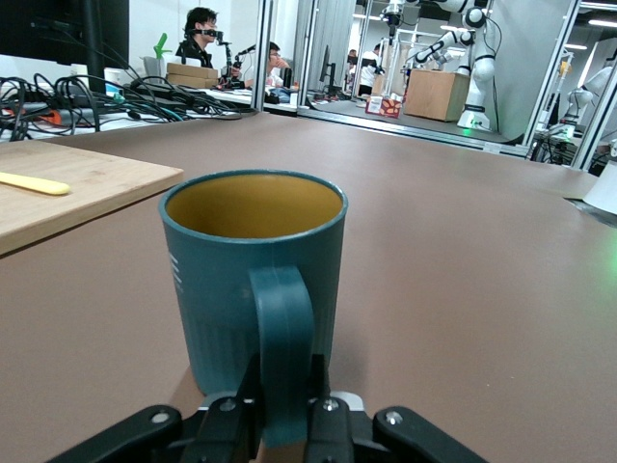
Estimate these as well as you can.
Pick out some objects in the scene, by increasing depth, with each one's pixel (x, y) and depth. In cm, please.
- yellow utensil handle: [46, 186], 34.8 cm
- wooden cutting board: [100, 184], 39.1 cm
- black monitor: [93, 34], 90.9 cm
- red box: [379, 105], 242.8 cm
- brown cardboard box: [436, 95], 269.1 cm

